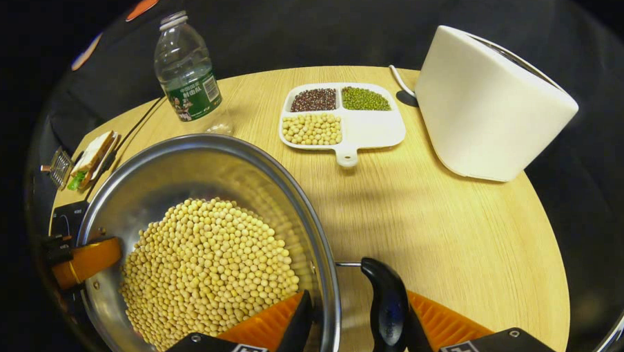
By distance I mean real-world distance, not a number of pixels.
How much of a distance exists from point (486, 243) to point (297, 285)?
228 millimetres

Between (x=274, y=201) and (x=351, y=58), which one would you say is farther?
(x=351, y=58)

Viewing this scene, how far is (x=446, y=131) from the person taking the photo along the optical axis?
9.64 inches

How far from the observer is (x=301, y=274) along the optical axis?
15.9 centimetres

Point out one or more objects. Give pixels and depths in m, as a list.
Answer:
- pot [198,251]: 0.187 m

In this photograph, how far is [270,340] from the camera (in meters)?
0.075

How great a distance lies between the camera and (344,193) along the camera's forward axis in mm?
258

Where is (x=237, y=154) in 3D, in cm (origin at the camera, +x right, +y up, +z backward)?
(-6.1, 2.2, -17.9)

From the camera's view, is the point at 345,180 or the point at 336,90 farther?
the point at 336,90

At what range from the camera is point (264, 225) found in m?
0.201

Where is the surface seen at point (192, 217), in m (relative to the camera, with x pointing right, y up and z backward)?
(-0.127, -0.042, -0.211)

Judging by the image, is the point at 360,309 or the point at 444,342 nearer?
the point at 444,342

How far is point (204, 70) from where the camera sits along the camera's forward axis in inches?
9.36

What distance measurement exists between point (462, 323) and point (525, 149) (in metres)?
0.253

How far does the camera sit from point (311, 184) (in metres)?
0.269

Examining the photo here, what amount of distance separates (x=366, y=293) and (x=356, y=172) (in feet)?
0.531

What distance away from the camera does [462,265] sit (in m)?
0.189

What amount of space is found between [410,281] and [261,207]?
165mm
